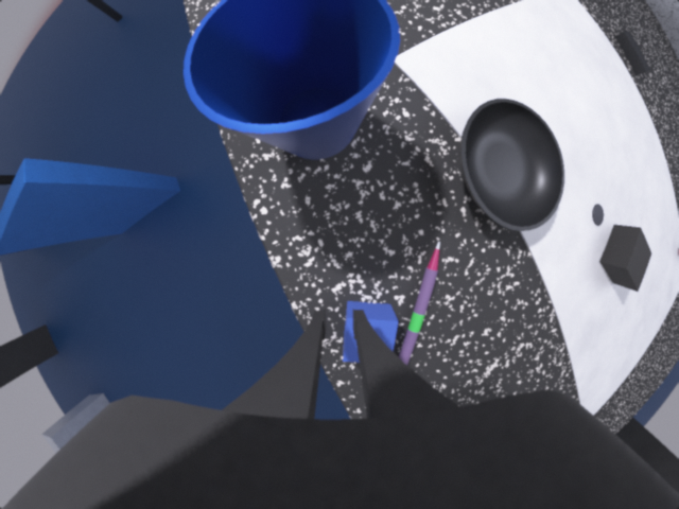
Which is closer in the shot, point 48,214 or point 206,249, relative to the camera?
point 48,214

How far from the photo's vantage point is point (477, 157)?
165 millimetres

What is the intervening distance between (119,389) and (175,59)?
2.31m

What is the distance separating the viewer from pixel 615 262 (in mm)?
153

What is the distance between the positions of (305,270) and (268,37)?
0.15m

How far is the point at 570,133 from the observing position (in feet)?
0.52

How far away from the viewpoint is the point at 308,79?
15.1 cm

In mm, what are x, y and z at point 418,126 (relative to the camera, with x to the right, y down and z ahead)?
(57, -93, 170)

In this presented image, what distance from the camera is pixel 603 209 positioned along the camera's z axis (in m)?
0.17

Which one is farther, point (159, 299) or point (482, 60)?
point (159, 299)

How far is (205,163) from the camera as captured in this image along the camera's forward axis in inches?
42.26

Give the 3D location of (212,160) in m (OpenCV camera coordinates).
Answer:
(-0.588, -0.435, 1.070)

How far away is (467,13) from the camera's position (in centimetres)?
14.8

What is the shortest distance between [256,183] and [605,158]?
0.34m

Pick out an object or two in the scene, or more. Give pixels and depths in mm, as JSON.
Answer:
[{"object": "pen", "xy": [420, 308], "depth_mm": 182}, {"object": "coin", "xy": [597, 214], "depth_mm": 167}, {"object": "bowl", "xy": [512, 164], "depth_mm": 164}, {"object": "cube", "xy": [379, 321], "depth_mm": 160}, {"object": "block", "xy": [626, 257], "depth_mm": 141}, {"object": "cup", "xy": [292, 69], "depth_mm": 136}]

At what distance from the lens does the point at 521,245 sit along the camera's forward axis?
180mm

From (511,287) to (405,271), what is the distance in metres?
0.10

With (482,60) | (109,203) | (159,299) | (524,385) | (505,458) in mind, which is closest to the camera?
(505,458)
